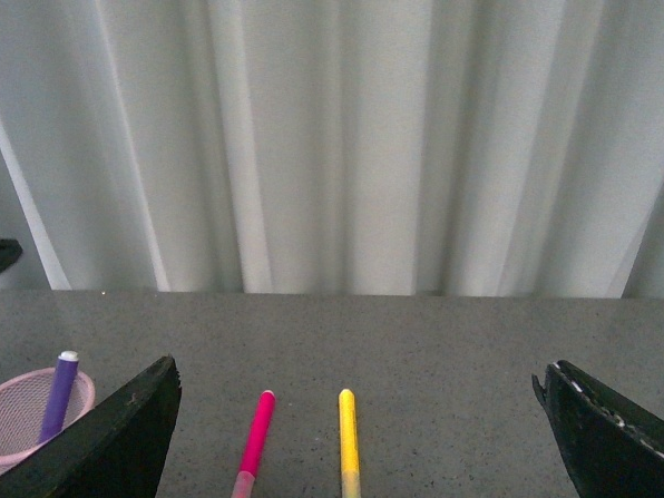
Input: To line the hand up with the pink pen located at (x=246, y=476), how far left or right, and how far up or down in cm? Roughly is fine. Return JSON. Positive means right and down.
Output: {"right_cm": -7, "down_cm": 27}
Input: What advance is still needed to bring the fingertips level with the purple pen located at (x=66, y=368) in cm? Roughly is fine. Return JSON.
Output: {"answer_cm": 17}
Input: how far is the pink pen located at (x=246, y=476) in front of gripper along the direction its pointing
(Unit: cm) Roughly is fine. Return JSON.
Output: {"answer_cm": 16}
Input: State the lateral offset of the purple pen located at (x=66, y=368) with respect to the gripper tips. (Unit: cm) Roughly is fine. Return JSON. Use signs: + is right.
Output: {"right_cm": -19}
